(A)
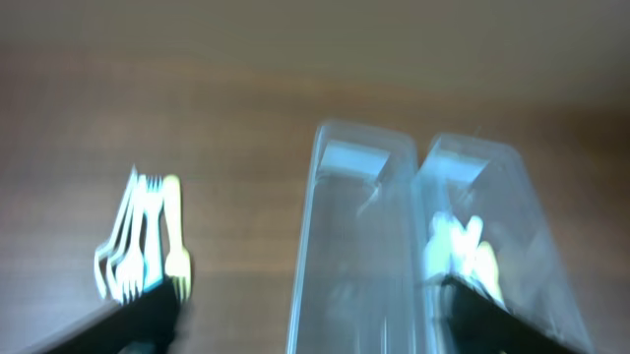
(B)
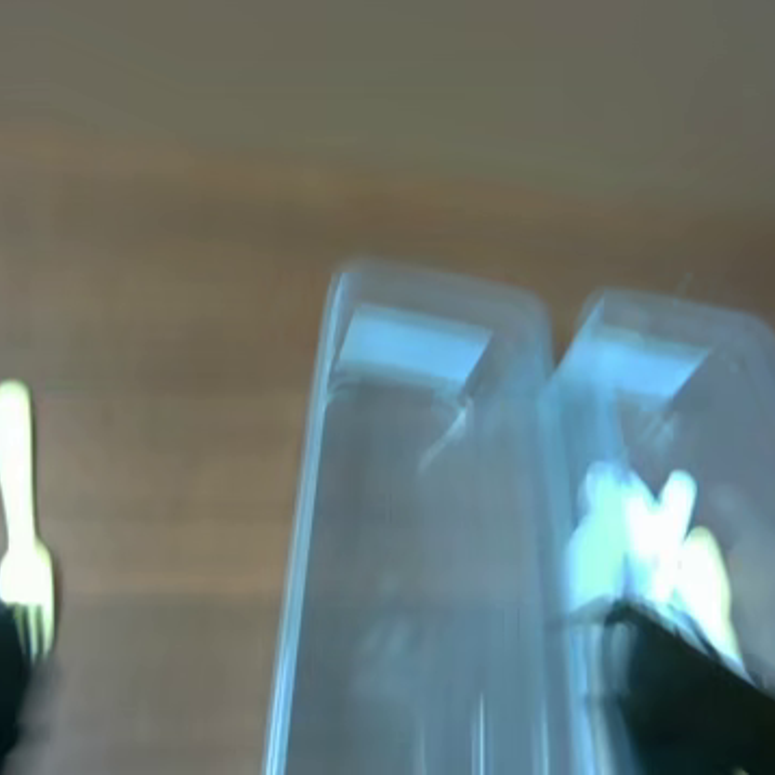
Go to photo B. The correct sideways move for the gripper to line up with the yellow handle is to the left.
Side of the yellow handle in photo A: left.
